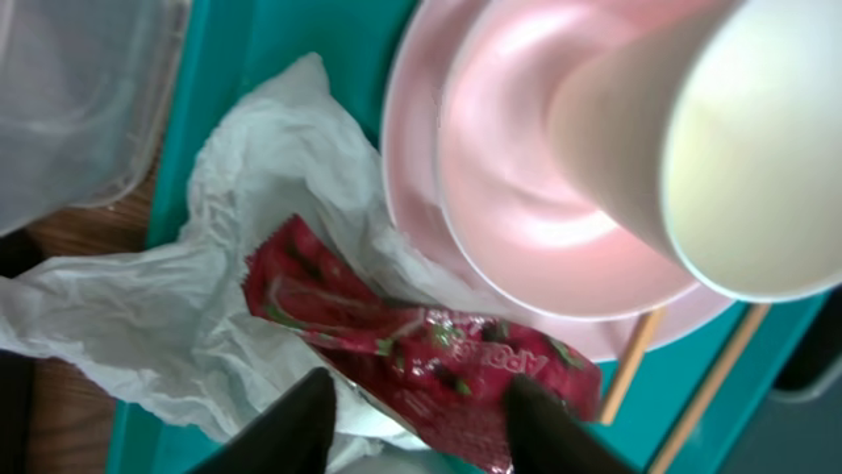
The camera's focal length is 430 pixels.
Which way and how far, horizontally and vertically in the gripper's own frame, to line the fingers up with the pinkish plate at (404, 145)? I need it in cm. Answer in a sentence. The gripper should go 0.6 cm to the left and 3.3 cm up.
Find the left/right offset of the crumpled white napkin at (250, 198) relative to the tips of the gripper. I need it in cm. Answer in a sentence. The arm's lateral step to align the jaws with the crumpled white napkin at (250, 198) is 6.3 cm to the left.
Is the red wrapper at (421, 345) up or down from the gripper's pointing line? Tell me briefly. The gripper should go down.
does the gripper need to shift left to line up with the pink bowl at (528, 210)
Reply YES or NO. NO
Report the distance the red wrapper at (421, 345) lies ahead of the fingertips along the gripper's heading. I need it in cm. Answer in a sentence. Moving straight along its axis, the tool tip reaches the level of the red wrapper at (421, 345) after 4.1 cm.
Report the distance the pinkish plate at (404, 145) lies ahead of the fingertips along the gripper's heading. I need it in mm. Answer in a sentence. For the fingertips to be even with the pinkish plate at (404, 145), the arm must advance 88 mm.
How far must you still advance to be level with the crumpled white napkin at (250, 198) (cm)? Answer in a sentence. Only counting the approach direction, the crumpled white napkin at (250, 198) is forward of the fingertip plane by 7.7 cm.
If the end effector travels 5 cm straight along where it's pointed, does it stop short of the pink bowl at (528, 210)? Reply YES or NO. YES
